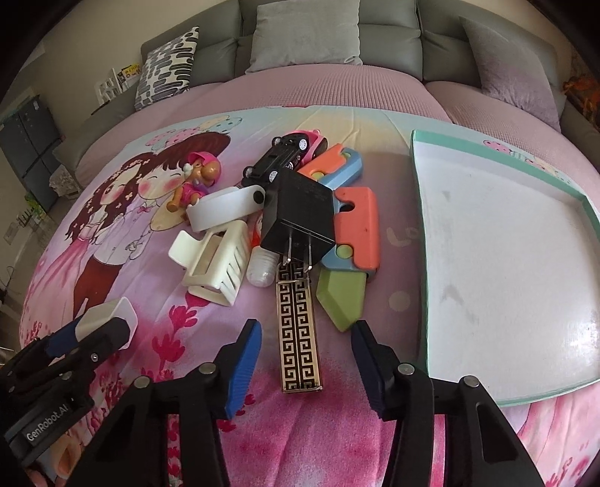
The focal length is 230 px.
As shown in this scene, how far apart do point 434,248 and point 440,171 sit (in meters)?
0.102

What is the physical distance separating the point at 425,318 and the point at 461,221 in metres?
0.108

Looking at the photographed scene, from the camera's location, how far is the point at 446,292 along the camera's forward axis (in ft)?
0.414

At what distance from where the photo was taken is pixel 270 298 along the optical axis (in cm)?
14.5

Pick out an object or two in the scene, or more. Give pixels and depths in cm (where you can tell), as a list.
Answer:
- black charger (300, 210): 12.6 cm
- gold-and-black patterned box (298, 322): 12.2 cm
- teal-rimmed white tray (506, 262)
- white band (225, 208)
- black toy car (281, 157): 17.9 cm

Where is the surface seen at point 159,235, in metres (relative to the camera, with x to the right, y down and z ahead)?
(-0.140, -0.028, 0.190)

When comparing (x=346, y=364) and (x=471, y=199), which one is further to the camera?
(x=471, y=199)

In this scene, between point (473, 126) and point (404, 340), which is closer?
point (404, 340)

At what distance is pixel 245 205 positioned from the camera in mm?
149

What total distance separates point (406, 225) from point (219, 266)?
5.29 inches

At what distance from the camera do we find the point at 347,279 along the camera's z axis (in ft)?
0.440

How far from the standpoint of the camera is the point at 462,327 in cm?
11.3

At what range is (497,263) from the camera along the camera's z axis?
0.419 feet

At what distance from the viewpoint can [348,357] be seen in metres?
0.119

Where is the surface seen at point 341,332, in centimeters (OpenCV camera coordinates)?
(2.2, 3.9, 12.8)

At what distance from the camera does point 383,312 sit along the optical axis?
13.0cm

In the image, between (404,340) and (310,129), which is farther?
(310,129)

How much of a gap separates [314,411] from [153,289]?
0.149 meters
